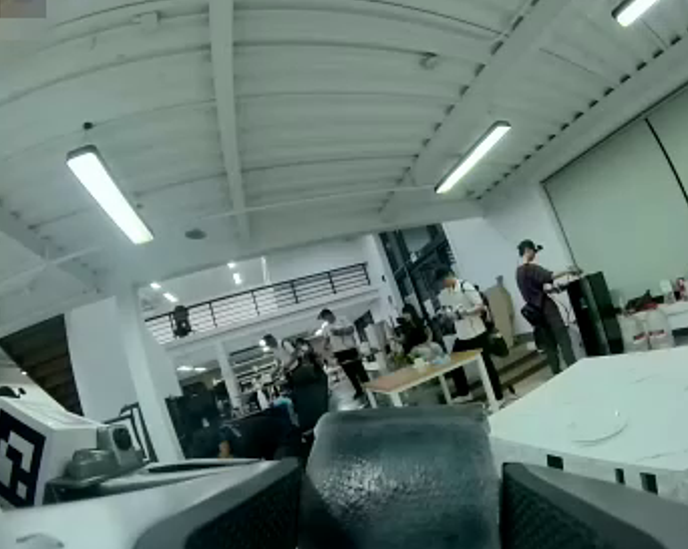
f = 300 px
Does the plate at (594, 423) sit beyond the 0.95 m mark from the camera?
No

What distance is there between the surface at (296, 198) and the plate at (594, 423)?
Approximately 3.38 m

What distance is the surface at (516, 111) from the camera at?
Approximately 2.74 m

